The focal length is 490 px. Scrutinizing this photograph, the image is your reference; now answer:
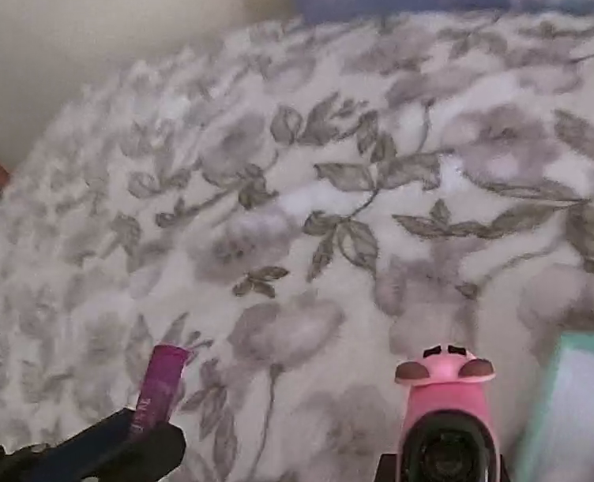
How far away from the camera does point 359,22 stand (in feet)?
1.38

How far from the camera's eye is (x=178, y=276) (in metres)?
0.32

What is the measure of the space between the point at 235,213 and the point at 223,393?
12.5 centimetres

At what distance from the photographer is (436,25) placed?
1.202ft

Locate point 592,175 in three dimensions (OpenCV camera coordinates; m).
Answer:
(0.151, -0.041, 0.220)

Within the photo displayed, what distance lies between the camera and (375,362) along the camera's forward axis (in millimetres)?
219

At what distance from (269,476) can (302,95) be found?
283mm

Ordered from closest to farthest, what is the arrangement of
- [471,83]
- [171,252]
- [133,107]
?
[471,83] → [171,252] → [133,107]

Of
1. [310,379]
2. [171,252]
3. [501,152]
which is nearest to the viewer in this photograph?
[310,379]

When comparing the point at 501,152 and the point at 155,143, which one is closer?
the point at 501,152

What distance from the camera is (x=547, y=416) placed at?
14.2 centimetres

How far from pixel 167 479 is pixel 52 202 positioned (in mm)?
396

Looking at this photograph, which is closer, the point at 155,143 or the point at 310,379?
the point at 310,379

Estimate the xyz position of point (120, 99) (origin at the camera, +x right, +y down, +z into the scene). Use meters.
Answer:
(-0.237, -0.189, 0.590)

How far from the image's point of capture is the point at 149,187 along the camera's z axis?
1.352ft

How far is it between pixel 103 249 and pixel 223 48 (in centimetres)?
26.4

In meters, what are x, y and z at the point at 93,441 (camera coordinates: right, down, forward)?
(-0.086, 0.072, 0.170)

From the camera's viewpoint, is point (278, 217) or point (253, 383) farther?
point (278, 217)

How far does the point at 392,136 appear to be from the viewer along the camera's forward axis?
11.91 inches

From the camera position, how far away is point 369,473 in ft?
0.62

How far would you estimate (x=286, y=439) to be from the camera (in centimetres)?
21.9

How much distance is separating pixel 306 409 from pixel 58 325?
10.18 inches

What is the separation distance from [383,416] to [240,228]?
16.2cm
